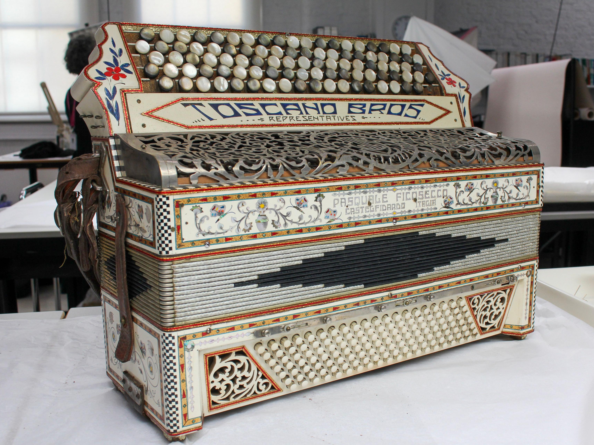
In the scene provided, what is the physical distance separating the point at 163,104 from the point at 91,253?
0.44 metres

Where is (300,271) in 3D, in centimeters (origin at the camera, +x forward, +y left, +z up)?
(128, -1, -12)

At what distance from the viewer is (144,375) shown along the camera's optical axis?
4.12 ft

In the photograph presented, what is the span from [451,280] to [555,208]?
1563mm

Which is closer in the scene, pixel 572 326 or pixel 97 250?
pixel 97 250

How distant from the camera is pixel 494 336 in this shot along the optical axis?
1774 mm

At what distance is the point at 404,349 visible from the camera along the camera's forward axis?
1.52 metres

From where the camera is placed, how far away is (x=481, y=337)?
169cm

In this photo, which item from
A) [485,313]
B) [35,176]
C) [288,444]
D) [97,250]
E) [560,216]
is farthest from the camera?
[35,176]

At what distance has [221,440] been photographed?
1.20 meters

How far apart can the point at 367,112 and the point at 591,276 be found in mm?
1287

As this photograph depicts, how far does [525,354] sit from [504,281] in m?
0.24

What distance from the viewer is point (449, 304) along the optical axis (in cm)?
158

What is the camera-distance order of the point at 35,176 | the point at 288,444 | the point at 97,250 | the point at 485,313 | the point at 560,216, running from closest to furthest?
the point at 288,444 < the point at 97,250 < the point at 485,313 < the point at 560,216 < the point at 35,176

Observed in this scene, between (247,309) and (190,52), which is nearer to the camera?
(247,309)

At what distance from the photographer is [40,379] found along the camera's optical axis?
4.86 feet

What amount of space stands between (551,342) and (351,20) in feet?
22.6

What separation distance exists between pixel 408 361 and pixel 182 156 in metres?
0.94

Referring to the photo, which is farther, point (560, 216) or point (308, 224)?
point (560, 216)

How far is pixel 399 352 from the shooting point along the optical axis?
59.7 inches

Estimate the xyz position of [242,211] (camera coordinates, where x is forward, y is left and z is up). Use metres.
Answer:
(1.18, 0.12, 0.02)

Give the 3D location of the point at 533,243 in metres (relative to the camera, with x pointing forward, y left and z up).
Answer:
(1.72, -0.79, -0.07)

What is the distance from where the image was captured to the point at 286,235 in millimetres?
1237
